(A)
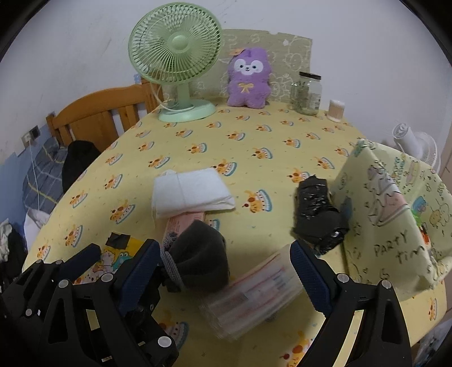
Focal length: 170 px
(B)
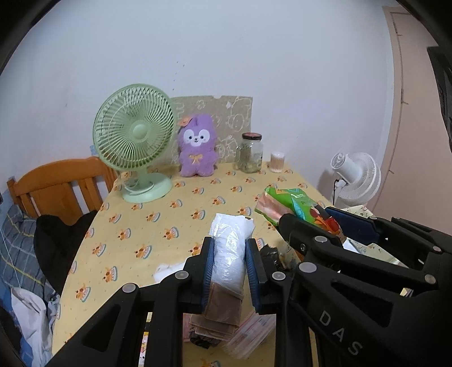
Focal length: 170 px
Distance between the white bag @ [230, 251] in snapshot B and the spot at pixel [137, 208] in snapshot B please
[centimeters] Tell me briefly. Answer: My estimate is 41.6 centimeters.
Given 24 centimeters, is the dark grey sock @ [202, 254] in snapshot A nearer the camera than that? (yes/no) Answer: yes
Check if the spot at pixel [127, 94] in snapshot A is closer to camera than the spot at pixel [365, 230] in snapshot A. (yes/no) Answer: no
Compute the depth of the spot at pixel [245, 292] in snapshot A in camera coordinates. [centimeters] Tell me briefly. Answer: It's 11.7 centimeters away.
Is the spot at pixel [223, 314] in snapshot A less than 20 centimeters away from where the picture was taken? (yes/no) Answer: yes
